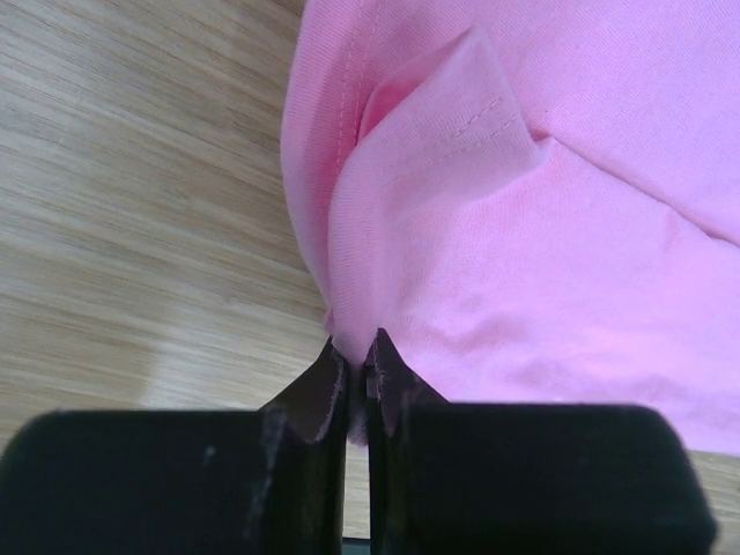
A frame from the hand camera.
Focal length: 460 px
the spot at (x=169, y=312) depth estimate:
15 cm
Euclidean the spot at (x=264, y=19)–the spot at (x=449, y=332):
12 cm
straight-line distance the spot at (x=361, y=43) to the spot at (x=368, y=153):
3 cm
